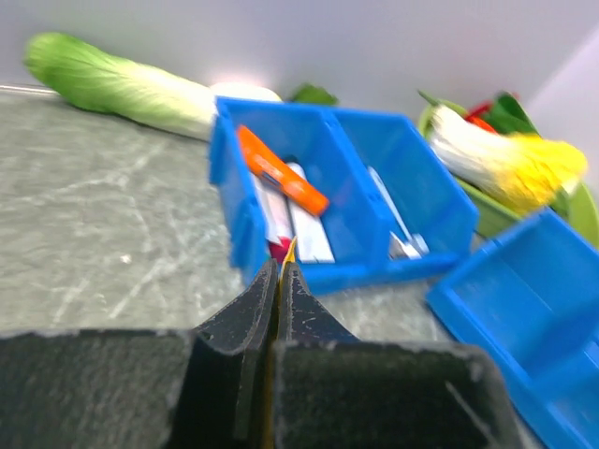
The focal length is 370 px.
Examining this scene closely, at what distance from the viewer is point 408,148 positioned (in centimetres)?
56.3

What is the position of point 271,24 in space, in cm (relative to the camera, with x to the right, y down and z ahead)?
(-4.0, -30.8, 55.4)

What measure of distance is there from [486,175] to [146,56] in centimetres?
53.8

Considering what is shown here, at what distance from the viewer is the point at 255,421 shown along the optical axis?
0.07 metres

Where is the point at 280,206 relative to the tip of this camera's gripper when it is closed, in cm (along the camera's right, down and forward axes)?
(-1.8, -4.5, 33.4)

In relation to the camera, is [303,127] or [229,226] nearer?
[229,226]

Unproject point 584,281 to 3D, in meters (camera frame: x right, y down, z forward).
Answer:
(0.409, 0.078, 0.518)

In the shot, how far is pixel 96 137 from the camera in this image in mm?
490

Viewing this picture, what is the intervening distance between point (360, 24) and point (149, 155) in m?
0.39

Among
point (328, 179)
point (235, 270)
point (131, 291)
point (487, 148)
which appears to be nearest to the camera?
point (131, 291)

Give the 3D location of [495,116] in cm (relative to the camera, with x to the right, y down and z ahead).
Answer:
(36.7, -20.6, 67.6)

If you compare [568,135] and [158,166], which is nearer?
[158,166]

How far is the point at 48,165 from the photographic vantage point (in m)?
0.44

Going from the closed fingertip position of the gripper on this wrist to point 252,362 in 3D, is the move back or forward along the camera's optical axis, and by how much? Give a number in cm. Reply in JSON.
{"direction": "back", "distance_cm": 9.3}

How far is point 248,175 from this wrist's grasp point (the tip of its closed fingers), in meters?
0.24

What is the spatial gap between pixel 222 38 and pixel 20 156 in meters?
0.32

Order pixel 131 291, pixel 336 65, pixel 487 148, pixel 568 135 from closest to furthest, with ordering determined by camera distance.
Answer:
1. pixel 131 291
2. pixel 487 148
3. pixel 336 65
4. pixel 568 135

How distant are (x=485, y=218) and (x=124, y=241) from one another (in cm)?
52.6

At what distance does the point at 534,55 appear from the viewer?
0.71 m

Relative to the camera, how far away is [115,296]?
0.37 metres

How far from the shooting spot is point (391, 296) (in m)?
0.48

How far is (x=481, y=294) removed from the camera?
0.54 m

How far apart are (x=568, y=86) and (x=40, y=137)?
938 mm

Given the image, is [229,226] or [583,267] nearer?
[229,226]

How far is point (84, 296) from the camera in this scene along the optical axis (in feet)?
1.17

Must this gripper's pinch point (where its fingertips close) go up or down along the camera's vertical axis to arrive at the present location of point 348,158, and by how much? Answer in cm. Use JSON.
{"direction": "up", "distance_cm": 10.2}
